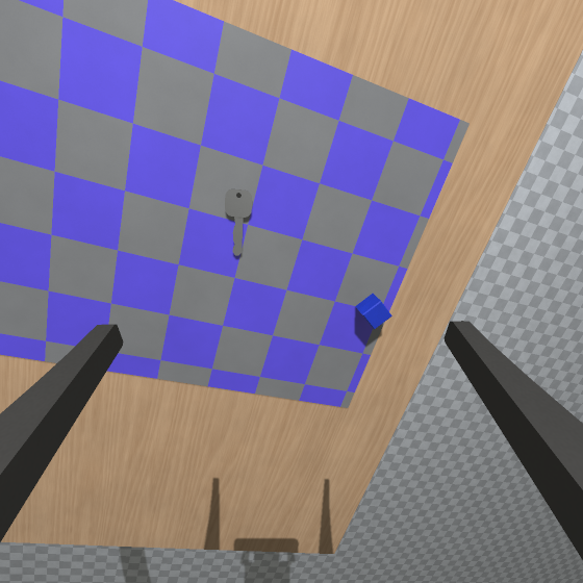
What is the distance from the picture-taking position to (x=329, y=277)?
0.288 meters

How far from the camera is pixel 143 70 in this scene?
0.215 metres

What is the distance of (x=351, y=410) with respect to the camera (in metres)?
0.349

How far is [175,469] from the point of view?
0.345 meters

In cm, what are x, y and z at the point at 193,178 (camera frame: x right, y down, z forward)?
(-7.6, -8.8, 24.3)

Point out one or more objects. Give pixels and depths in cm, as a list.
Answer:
- key (238, 212): 25.3 cm
- block (374, 310): 28.2 cm

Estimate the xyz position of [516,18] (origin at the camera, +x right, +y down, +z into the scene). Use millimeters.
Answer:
(169, -205, 235)

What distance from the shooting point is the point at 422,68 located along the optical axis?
238 millimetres

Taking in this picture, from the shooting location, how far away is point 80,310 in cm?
26.8

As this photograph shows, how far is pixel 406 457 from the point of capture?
1710 millimetres

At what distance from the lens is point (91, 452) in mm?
322

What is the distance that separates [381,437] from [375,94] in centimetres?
35.2

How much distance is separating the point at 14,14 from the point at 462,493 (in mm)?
2504

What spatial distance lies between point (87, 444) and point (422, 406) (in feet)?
5.259

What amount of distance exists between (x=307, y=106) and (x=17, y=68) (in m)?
0.195

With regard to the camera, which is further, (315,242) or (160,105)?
(315,242)

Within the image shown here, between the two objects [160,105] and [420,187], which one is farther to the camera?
[420,187]

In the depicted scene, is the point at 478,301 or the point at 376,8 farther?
the point at 478,301
